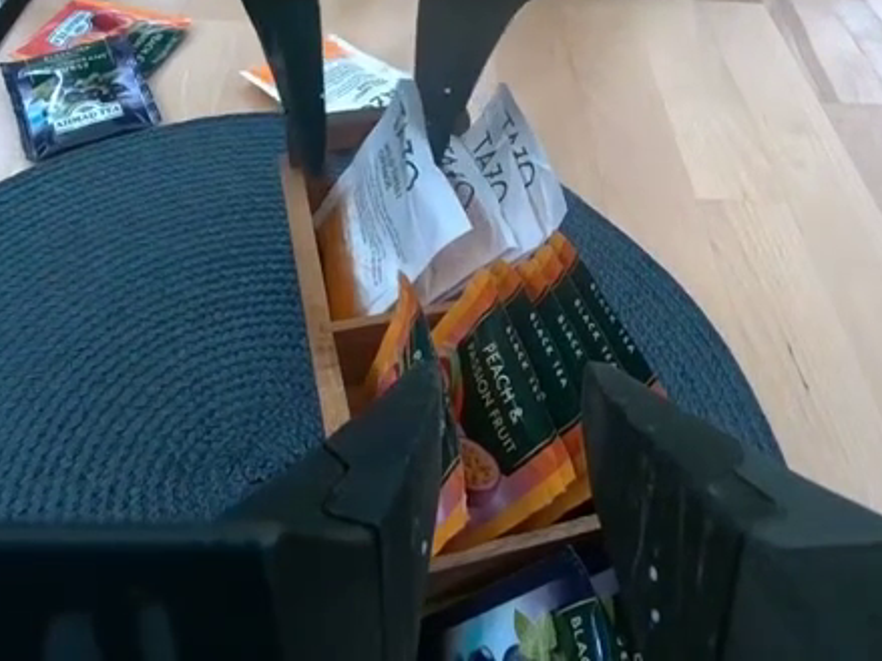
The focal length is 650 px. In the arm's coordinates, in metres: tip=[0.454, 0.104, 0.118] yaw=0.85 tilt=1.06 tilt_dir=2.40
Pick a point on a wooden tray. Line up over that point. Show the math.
Wooden tray: pixel (344, 340)
Spot straight below the gripper: (481, 564)
Offset right in the image: about -0.042 m
Offset up in the image: about 0.069 m
Image right, in the arm's axes = (cos(yaw), sin(yaw)) = (cos(0.85), sin(0.85)) = (0.660, 0.751)
Image up, in the arm's axes = (-sin(yaw), cos(yaw)) = (-0.751, 0.660)
Move = offset right * image right + offset up * image up = -0.042 * (0.660, 0.751) + 0.069 * (-0.751, 0.660) = (-0.080, 0.014) m
Target = tip + move = (0.454, 0.104) + (-0.080, 0.014) = (0.374, 0.118) m
Length of the move = sqrt((-0.080)^2 + 0.014^2) = 0.081 m
Already lined up (within 0.02 m)? 0.081 >= 0.02, so no
